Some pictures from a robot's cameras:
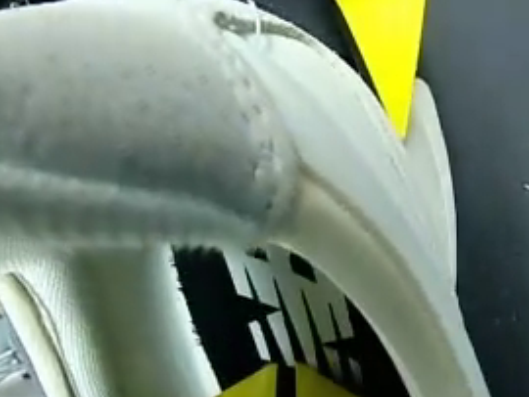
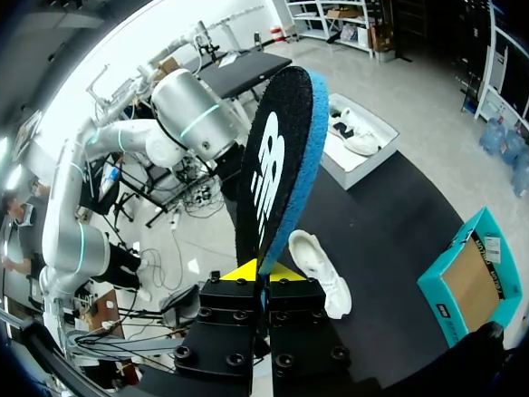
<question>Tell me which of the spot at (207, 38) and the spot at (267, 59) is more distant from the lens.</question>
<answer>The spot at (267, 59)</answer>
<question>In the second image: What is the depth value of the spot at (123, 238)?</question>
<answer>2144 millimetres</answer>
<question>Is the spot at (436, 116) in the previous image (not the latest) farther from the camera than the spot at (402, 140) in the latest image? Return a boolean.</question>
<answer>False</answer>
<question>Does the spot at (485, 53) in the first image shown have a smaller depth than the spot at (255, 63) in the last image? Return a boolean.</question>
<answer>True</answer>
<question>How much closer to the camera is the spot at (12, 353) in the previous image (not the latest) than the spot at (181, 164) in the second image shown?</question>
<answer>1274 millimetres</answer>
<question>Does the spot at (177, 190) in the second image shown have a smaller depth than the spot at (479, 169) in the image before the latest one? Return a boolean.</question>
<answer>False</answer>
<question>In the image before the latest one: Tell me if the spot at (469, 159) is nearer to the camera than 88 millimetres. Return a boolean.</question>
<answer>False</answer>
